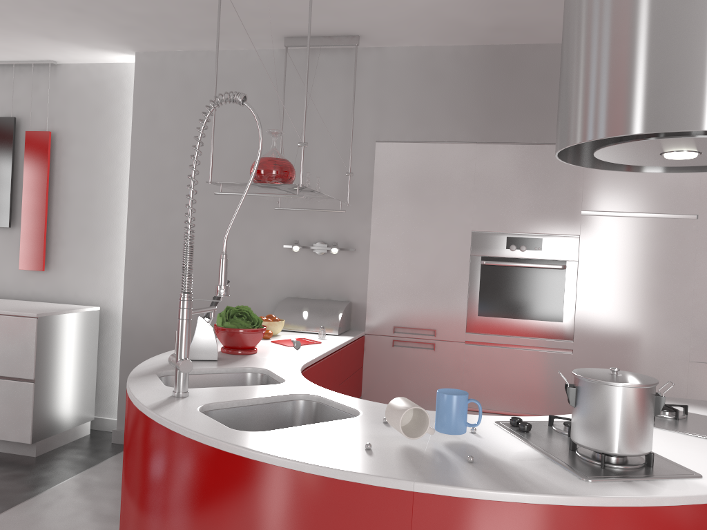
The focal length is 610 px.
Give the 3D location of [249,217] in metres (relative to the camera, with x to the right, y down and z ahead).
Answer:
(-0.66, -0.30, 3.88)

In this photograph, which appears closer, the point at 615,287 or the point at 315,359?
the point at 315,359

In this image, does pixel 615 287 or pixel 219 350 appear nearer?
pixel 219 350

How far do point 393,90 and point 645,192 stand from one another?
1547 millimetres

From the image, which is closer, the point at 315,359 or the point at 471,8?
the point at 315,359

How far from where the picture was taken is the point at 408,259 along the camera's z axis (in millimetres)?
3657

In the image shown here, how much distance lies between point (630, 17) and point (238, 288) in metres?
2.91

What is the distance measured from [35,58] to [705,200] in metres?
4.40

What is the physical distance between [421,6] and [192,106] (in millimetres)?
1663

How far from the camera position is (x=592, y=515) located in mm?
1220

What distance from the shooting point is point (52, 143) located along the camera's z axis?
14.5 ft

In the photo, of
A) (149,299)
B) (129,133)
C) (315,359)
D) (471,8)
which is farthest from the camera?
(129,133)

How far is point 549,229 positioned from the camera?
137 inches

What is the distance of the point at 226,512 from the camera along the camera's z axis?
4.67 ft

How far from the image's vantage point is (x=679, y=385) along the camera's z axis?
131 inches

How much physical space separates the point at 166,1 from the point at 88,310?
211cm

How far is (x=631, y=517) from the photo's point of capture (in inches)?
48.4

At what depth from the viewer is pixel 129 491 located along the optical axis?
1.80m

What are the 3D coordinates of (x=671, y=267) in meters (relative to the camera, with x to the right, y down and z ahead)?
(1.74, 0.01, 3.34)

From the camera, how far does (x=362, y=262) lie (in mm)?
3717

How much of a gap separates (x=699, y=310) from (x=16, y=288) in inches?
178

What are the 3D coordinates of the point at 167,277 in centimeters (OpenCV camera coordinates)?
(-122, 8, 400)

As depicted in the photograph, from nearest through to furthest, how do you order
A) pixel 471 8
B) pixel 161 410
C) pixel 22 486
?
pixel 161 410 < pixel 471 8 < pixel 22 486
